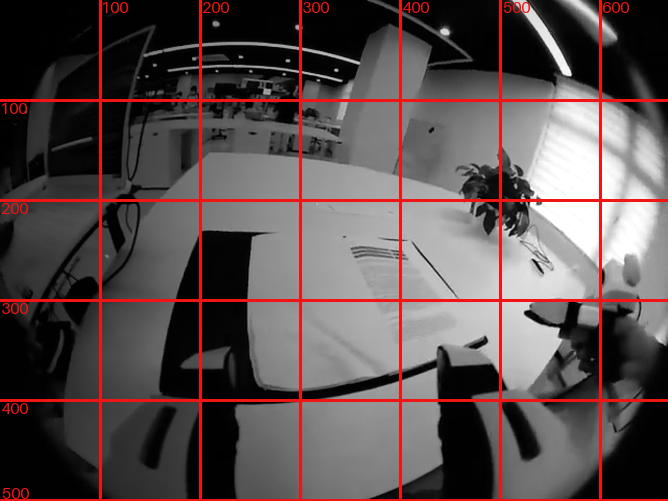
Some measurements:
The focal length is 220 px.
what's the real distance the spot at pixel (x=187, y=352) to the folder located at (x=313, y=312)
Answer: roughly 176 mm
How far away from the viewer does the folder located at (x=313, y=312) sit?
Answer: roughly 288 mm
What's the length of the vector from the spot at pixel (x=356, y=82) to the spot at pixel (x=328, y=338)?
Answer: roughly 3326 mm
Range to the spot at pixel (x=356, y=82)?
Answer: roughly 2453 mm
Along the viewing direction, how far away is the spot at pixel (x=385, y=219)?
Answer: roughly 613 mm
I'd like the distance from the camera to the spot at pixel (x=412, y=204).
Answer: roughly 817 mm
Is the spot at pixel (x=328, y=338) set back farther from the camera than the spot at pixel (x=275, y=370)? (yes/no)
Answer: yes
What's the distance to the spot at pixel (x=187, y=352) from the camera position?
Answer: roughly 191 mm
